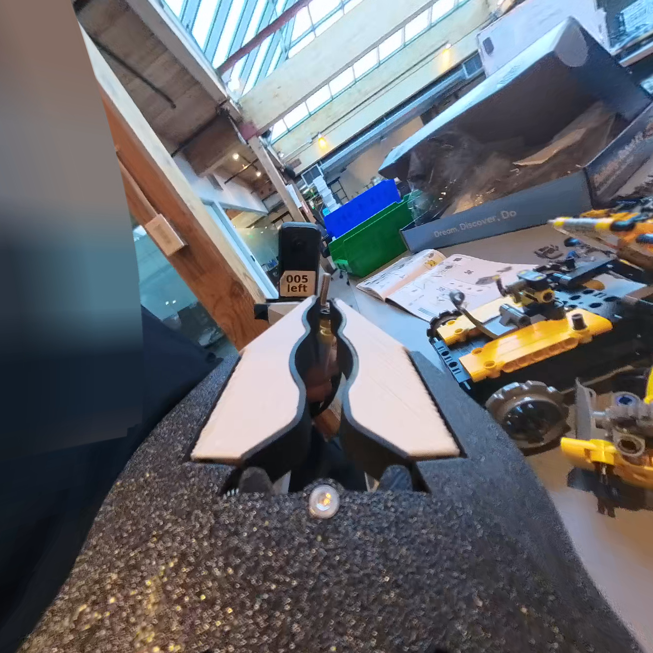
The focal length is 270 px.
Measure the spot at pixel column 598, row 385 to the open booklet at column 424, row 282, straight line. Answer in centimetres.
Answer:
approximately 27.3cm
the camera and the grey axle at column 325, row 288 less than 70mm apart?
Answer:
nope
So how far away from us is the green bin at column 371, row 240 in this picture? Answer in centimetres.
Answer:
approximately 65.2cm
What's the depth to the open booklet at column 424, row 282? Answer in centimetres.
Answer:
approximately 40.7cm
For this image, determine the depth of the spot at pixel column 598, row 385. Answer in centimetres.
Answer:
approximately 15.3cm
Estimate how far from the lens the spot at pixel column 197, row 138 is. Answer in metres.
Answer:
approximately 4.474m
